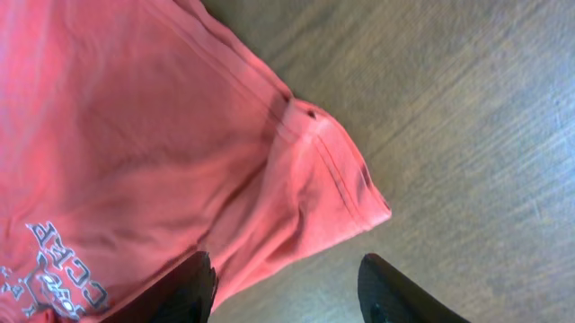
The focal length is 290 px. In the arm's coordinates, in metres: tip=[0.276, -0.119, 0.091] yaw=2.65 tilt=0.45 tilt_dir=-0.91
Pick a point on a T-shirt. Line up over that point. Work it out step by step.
T-shirt: at (171, 160)
Going straight down, the gripper lands at: (350, 180)
Gap right in the image ≈ -0.150 m
Gap up in the image ≈ -0.003 m
Image right, in the arm's axes = (cos(yaw), sin(yaw)) = (cos(2.65), sin(2.65)) = (-0.882, 0.472)
Image up, in the arm's axes = (-sin(yaw), cos(yaw)) = (-0.472, -0.882)
Move = gap right · image right + gap up · image up = -0.150 · (-0.882, 0.472) + (-0.003) · (-0.472, -0.882) = (0.134, -0.068) m
Goal = tip + move = (0.276, -0.119) + (0.134, -0.068) = (0.410, -0.187) m
Distance to move = √(0.134² + (-0.068)²) = 0.150 m
Lined up before the move (within 0.02 m)? 0.150 ≥ 0.02, so no
